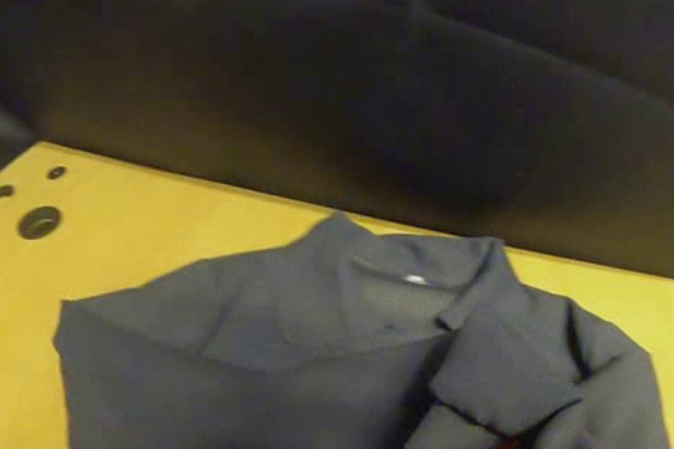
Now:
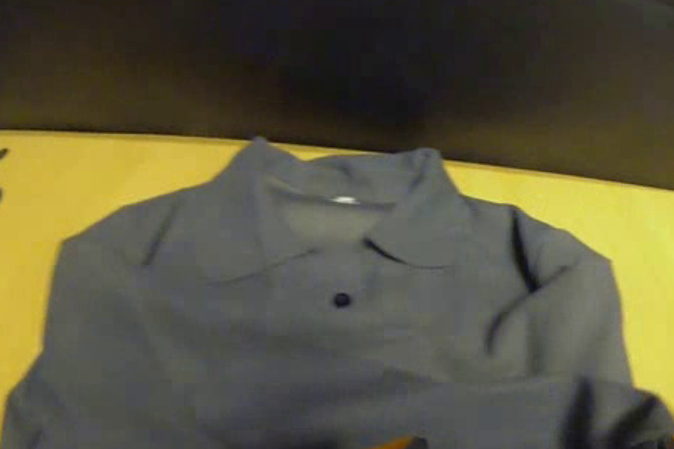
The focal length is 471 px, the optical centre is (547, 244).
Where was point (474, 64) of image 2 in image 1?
[550, 167]
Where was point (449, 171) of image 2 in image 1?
[510, 259]
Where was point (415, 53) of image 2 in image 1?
[498, 153]
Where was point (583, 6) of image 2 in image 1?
[654, 126]
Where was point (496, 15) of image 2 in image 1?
[577, 128]
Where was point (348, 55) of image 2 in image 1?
[435, 147]
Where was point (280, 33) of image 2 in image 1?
[373, 117]
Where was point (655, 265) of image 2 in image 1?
out of view
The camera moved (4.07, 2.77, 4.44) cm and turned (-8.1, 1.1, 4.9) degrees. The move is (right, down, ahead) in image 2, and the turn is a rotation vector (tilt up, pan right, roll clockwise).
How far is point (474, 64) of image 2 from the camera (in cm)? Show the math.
Same point in image 1: (550, 167)
Lens distortion: too large to triangulate
Depth by eye ≈ 32.4 cm
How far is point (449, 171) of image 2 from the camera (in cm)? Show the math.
Same point in image 1: (510, 259)
Lens distortion: too large to triangulate
Depth by eye ≈ 42.9 cm
